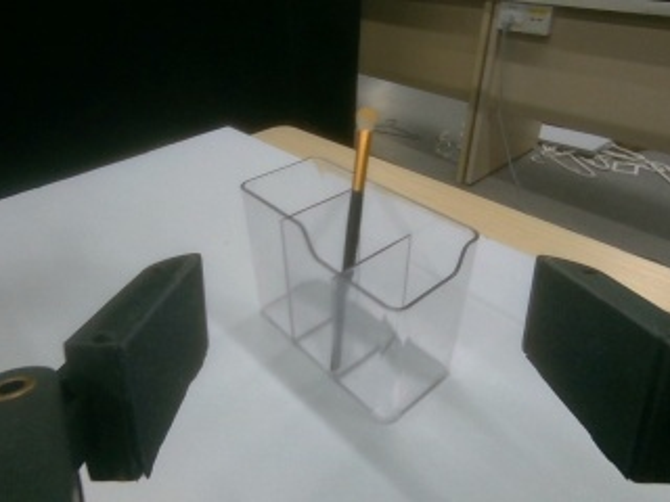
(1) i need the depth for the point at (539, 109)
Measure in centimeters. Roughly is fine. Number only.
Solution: 161
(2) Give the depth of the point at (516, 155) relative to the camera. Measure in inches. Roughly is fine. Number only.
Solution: 83
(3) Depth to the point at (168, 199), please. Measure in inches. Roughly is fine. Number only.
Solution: 18
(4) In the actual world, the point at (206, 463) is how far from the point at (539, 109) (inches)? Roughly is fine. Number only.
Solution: 67
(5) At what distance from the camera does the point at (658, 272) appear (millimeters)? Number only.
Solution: 401
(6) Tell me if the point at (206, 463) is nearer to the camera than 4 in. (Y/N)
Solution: N.
